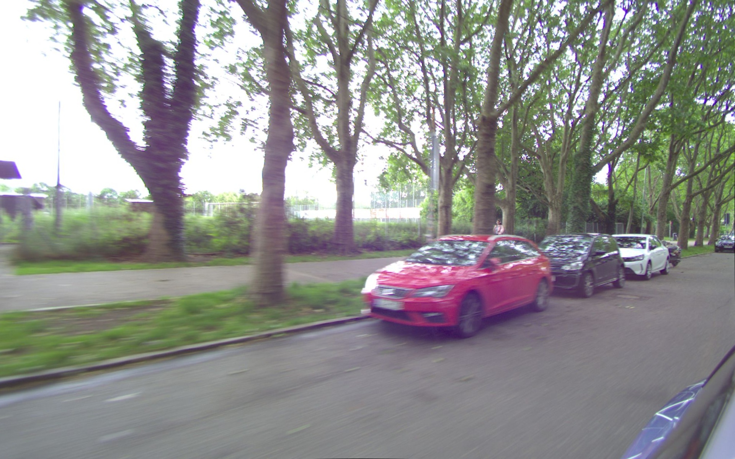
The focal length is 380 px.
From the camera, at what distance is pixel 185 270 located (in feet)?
35.4

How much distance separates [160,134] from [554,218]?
29150 mm

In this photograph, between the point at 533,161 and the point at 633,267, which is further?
the point at 533,161

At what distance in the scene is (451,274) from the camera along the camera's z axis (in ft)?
18.0

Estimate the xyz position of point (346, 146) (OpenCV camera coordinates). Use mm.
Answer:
(-692, -3306, 16552)

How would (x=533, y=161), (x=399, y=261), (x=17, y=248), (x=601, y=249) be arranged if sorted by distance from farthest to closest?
(x=533, y=161) → (x=17, y=248) → (x=601, y=249) → (x=399, y=261)

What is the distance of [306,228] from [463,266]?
11649 millimetres

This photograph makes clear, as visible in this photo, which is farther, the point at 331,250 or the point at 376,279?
the point at 331,250

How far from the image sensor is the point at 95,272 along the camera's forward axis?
9.81 meters

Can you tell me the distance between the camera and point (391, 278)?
226 inches

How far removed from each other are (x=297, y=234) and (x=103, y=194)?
7.15m

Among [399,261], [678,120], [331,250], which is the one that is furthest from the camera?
[678,120]

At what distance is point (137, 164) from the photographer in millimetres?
11437

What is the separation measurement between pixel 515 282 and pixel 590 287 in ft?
12.1

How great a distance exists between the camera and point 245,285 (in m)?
7.54

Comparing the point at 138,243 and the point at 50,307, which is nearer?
the point at 50,307

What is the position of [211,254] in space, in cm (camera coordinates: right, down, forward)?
(-564, 106, 1417)

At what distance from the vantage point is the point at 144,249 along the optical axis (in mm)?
12721

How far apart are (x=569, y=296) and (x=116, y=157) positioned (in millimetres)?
12994

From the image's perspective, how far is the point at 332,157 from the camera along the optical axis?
54.8 ft

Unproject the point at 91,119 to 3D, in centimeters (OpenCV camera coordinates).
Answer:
(-774, -289, 1084)

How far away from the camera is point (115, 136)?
11.1m

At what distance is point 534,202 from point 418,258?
35.8 metres
